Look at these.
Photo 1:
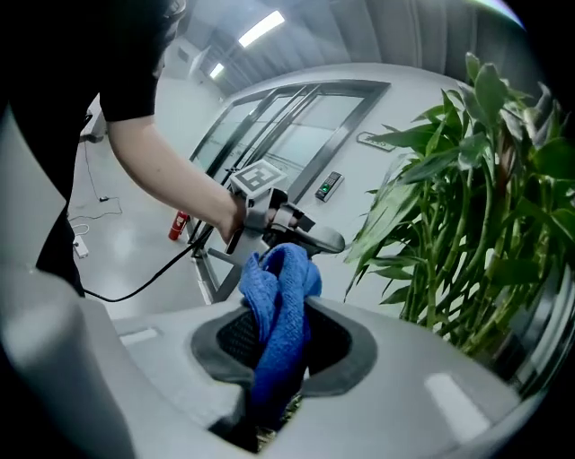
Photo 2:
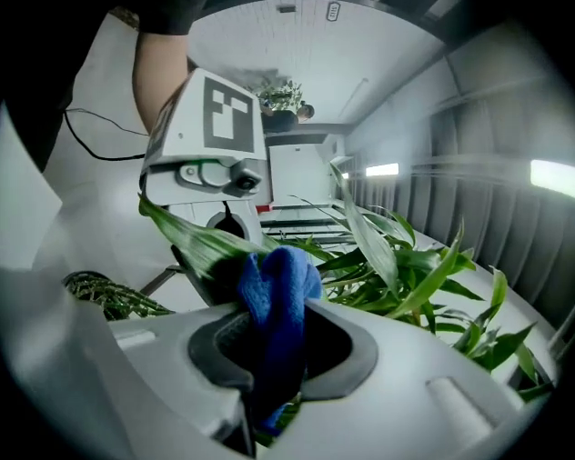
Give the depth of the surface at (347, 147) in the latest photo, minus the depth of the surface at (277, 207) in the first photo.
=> 385.5 centimeters
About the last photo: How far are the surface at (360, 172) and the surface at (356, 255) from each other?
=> 448.4 centimeters
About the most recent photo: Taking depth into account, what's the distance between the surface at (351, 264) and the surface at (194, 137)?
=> 27.3 centimeters
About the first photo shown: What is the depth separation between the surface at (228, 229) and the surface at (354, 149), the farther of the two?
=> 56.8 centimeters
